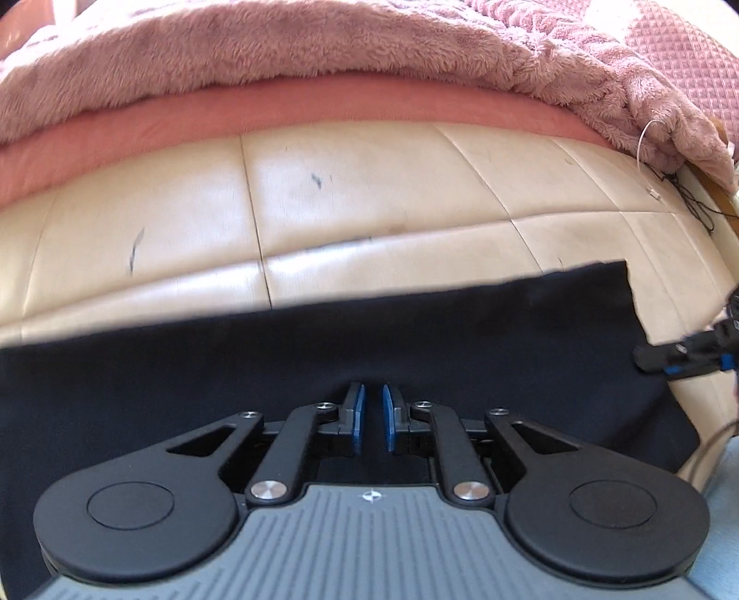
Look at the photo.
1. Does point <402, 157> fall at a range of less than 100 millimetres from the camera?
Nope.
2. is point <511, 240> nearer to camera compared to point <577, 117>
Yep.
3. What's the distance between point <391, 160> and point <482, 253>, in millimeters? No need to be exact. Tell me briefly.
About 117 millimetres, straight-line.
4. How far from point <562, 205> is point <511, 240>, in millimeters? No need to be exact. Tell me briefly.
Roughly 104 millimetres in a straight line.
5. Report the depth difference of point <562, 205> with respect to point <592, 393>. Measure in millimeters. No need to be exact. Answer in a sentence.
Point <562, 205> is farther by 119 millimetres.
